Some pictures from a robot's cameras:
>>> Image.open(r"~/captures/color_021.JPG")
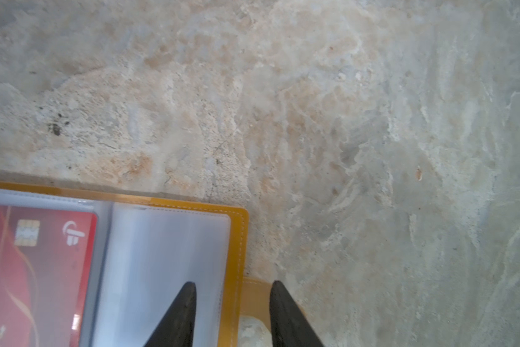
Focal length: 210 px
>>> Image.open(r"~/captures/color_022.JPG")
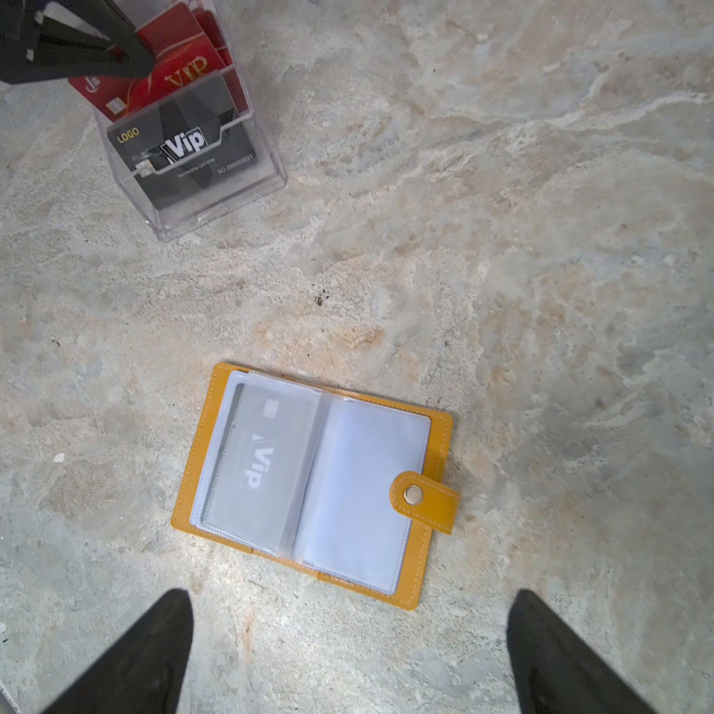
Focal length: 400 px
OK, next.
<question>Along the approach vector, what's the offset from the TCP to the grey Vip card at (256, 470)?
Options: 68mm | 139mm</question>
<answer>139mm</answer>
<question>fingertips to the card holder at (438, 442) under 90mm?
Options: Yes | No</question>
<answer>No</answer>
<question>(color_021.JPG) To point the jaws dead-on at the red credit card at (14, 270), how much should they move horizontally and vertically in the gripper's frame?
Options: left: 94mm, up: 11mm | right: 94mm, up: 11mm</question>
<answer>left: 94mm, up: 11mm</answer>
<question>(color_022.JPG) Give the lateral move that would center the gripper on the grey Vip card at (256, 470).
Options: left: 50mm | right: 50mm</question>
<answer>left: 50mm</answer>
